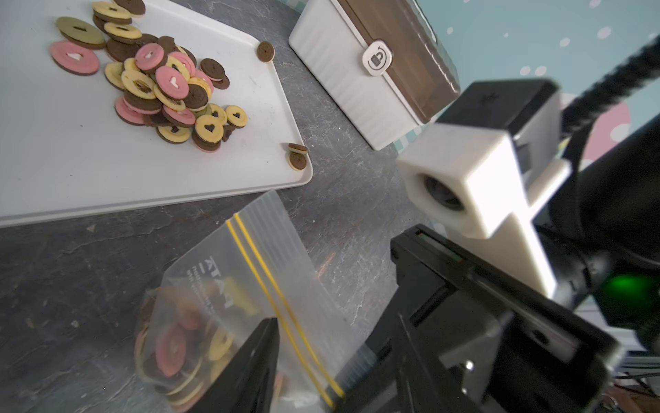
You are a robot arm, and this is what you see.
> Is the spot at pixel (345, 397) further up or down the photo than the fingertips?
down
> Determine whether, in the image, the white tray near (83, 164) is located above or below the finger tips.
above
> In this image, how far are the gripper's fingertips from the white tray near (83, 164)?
25.4 centimetres
